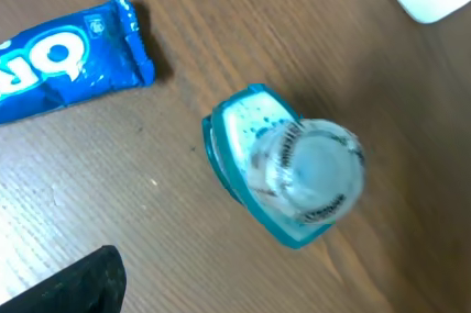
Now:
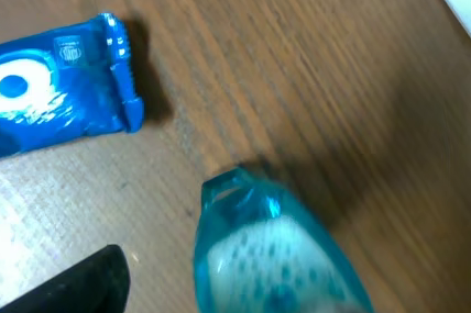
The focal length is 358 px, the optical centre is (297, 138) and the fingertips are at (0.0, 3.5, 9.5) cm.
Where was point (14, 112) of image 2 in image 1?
[61, 72]
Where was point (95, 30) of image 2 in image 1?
[111, 10]
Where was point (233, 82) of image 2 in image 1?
[218, 47]
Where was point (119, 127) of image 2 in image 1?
[136, 82]
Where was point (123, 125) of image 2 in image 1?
[139, 81]
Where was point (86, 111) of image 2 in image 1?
[111, 70]
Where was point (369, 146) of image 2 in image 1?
[326, 91]
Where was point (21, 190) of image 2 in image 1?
[64, 136]
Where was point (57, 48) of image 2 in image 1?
[88, 24]
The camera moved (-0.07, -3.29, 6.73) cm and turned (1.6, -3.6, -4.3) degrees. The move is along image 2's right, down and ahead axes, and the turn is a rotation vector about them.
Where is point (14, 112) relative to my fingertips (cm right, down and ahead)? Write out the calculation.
In image 1: (61, 72)
Lens distortion: small
Without the rotation = (61, 72) rotated by (-1.6, 3.6, 4.3) degrees = (98, 69)
Shift in x = 98 - 14 = 84 px
Pixels from centre = 98 - 297 = -199 px
Depth = (focal length × move right - pixels from centre × move ahead) / shift = (358 × (-0.07) - (-199) × 6.73) / 84 = (-25.06 - (-1339.27)) / 84 = 1314.21 / 84 = 15.6 cm
Right of the camera ≈ -12.5 cm
Down from the camera ≈ -1.2 cm
From the fingertips = (right, down, depth) - fingertips = (-12.5, -1.2, 15.6) - (0.0, 3.5, 9.5) = (-12.5, -4.7, 6.1) cm
Between the fingers? no
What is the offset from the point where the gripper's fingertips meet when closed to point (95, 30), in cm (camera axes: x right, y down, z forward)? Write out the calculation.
In image 1: (111, 10)
Lens distortion: small
Without the rotation = (111, 10) rotated by (-1.6, 3.6, 4.3) degrees = (150, 12)
Shift in x = 150 - 95 = 55 px
Pixels from centre = 150 - 297 = -147 px
Depth = (focal length × move right - pixels from centre × move ahead) / shift = (358 × (-0.07) - (-147) × 6.73) / 55 = (-25.06 - (-989.31)) / 55 = 964.25 / 55 = 17.5 cm
Right of the camera ≈ -10.0 cm
Down from the camera ≈ -5.4 cm
From the fingertips = (right, down, depth) - fingertips = (-10.0, -5.4, 17.5) - (0.0, 3.5, 9.5) = (-10.0, -8.9, 8.0) cm
Between the fingers? no
